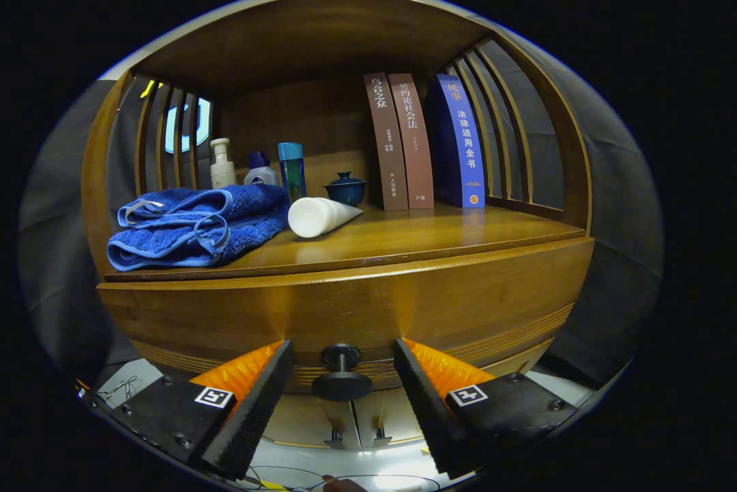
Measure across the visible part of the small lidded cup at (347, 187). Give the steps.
True size: about 6.0 cm
Edge pixels: (330, 182), (365, 193)
Apparent size = sqrt((365 - 330)^2 + (193 - 182)^2) = 37 px
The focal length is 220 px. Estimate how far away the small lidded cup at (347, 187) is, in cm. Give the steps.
Depth = focal length * true size / apparent size = 220 * 6.0 / 37 = 35.7 cm
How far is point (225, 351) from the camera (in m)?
0.142
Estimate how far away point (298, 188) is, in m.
0.344
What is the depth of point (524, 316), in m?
0.133
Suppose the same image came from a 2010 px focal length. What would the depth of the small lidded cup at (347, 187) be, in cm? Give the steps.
Depth = focal length * true size / apparent size = 2010 * 6.0 / 37 = 325.9 cm
